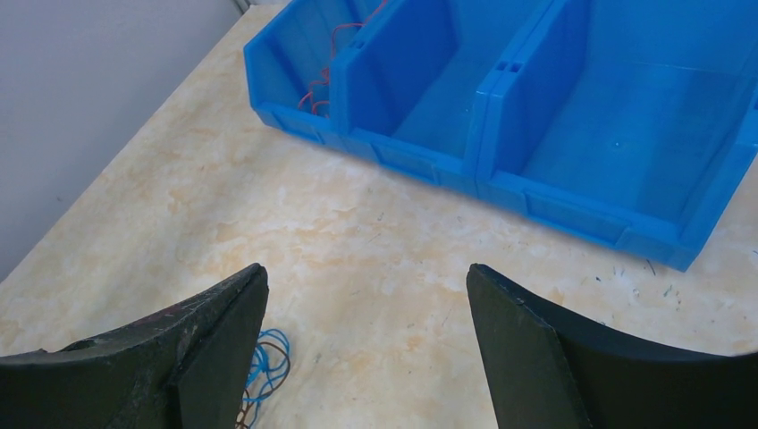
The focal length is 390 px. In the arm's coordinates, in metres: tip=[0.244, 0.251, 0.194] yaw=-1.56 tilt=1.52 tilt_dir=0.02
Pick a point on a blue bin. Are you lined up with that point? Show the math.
Blue bin: at (567, 107)
Where the gripper would land, going straight down: (449, 384)
Offset right in the picture ≈ 0.151 m
Offset up in the picture ≈ 0.243 m
Picture right, in the arm's axes = (cos(yaw), sin(yaw)) = (cos(-1.56), sin(-1.56)) = (0.011, -1.000)
Picture up, in the arm's axes = (-sin(yaw), cos(yaw)) = (1.000, 0.011)
Move = offset right × picture right + offset up × picture up = 0.151 × (0.011, -1.000) + 0.243 × (1.000, 0.011) = (0.245, -0.148) m
Target = tip + move = (0.244, 0.251) + (0.245, -0.148) = (0.489, 0.103) m
Length of the move = √(0.245² + (-0.148)²) = 0.286 m
Lined up (within 0.02 m)? 0.286 ≥ 0.02, so no
